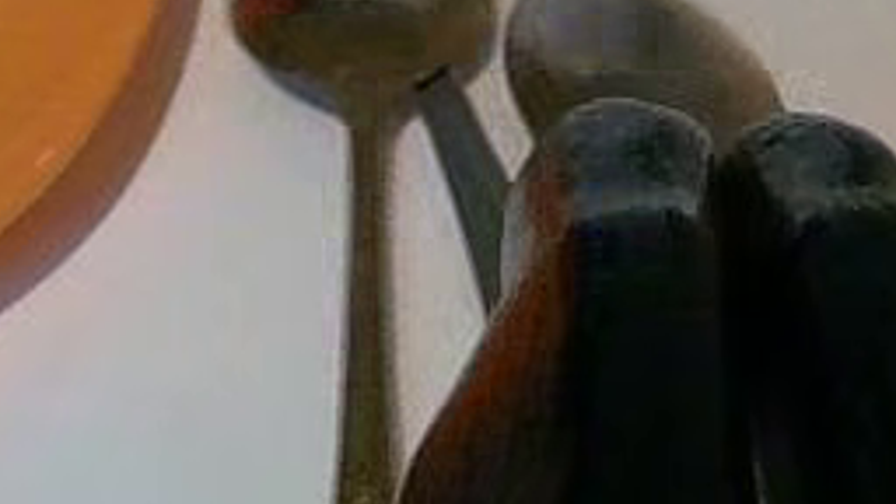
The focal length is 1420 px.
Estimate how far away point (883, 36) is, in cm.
24.3
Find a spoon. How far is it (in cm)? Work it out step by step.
Location: (624, 36)
Opposite edges: (504, 43), (756, 58)
Apparent span = √((756 − 504)² + (58 − 43)²) = 252 px
Physical span ≈ 4.2 cm
Depth = focal length × physical span ÷ apparent span = 1420 × 4.2 ÷ 252 = 23.7 cm
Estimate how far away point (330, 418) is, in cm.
17.6
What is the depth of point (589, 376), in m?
0.068
